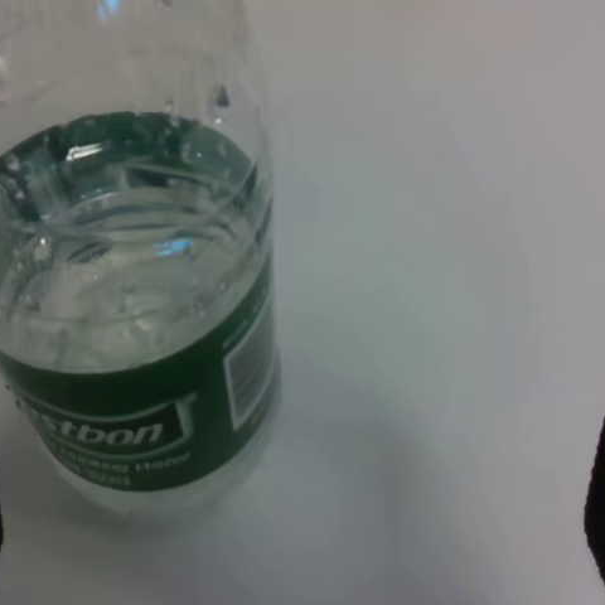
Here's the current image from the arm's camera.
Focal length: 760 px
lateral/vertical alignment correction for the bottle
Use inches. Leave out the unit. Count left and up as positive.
1.1, 0.8
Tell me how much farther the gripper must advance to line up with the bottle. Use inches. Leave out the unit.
0.4
